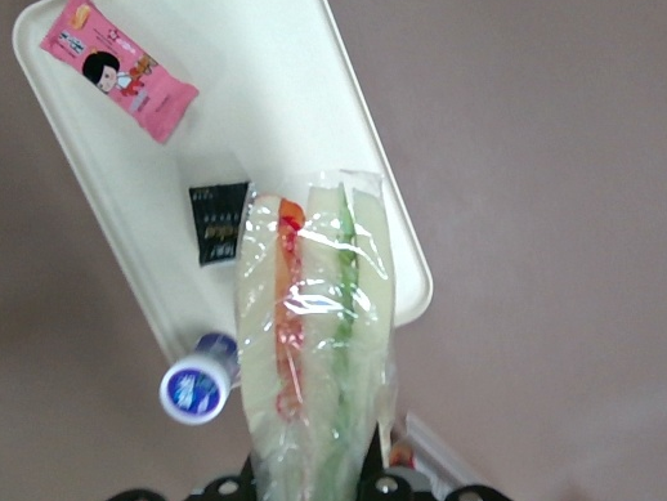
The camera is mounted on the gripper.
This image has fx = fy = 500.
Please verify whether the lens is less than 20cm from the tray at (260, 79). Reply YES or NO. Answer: NO
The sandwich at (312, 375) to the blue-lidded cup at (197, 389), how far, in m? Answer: 0.299m
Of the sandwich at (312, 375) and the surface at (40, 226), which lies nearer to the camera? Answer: the sandwich at (312, 375)
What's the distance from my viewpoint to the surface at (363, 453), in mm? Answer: 133mm
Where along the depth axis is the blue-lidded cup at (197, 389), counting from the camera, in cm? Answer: 41.1cm
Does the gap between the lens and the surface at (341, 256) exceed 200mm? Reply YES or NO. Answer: NO
